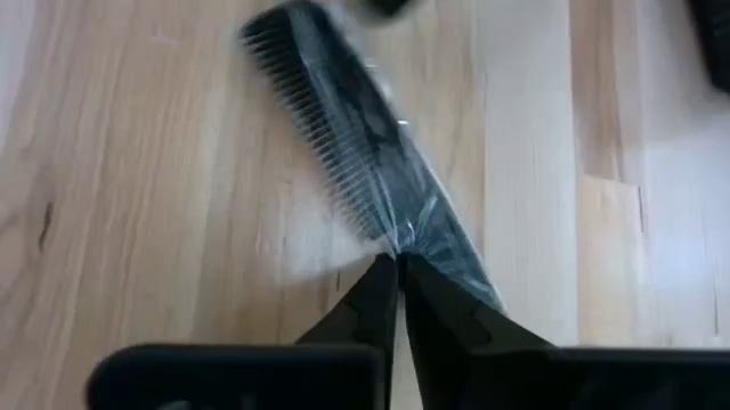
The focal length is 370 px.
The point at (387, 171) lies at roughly 11.1cm from the camera.
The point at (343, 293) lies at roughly 10.4cm from the camera.
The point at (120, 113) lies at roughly 8.8cm from the camera.
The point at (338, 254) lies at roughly 10.4cm from the camera.
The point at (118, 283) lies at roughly 8.4cm from the camera.
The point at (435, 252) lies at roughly 11.4cm from the camera.
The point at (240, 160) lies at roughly 9.7cm from the camera.
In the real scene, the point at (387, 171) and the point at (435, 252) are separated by 2.9cm, point to point.
